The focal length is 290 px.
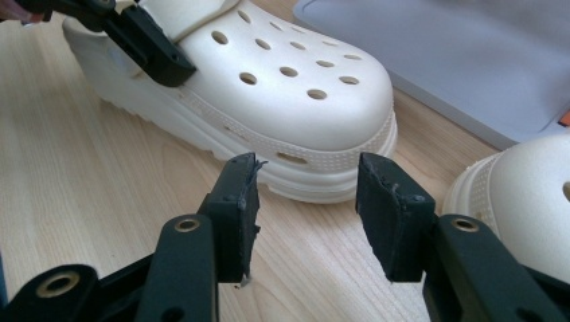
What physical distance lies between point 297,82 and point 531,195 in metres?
0.112

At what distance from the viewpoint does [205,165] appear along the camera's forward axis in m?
0.214

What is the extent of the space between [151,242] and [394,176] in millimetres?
163

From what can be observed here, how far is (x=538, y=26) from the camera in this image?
23.9 centimetres

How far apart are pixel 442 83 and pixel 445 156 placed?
0.059 m

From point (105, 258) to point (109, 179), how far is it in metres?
0.061

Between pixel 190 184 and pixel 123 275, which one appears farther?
pixel 190 184

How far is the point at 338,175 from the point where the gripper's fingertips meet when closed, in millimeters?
53

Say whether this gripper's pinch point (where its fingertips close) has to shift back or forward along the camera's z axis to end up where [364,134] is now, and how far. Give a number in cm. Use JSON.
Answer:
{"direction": "forward", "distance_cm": 3.6}

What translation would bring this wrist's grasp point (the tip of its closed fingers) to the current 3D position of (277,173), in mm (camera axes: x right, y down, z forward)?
(-13, 1, 56)

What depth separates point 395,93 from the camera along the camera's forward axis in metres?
0.230

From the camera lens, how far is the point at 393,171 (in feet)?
0.292

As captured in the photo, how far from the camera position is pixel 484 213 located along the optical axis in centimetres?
13.2

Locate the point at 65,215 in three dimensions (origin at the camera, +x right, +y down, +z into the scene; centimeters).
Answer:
(-15.6, 3.9, 20.6)

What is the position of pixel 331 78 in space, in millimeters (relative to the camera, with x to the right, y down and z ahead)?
(25, -43, 154)

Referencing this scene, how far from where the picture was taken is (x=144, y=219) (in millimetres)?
197

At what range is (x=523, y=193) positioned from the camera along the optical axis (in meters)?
0.117

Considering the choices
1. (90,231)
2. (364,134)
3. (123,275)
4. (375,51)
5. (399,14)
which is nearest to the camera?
(123,275)

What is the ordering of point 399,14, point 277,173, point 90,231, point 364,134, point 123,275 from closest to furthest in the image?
1. point 123,275
2. point 364,134
3. point 277,173
4. point 90,231
5. point 399,14

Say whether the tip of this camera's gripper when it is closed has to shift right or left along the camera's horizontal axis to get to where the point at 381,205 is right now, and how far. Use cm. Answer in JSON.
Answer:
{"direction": "right", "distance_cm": 1.9}

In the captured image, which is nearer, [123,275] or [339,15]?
[123,275]

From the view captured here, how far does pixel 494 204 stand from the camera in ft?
0.416

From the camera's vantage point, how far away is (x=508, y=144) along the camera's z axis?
18.8 cm

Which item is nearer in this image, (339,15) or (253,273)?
(253,273)

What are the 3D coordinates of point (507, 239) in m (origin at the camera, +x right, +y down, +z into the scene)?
(0.090, 0.032, 0.117)

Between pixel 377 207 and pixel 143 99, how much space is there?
17.8 centimetres

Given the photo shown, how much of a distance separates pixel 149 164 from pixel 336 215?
14.3cm
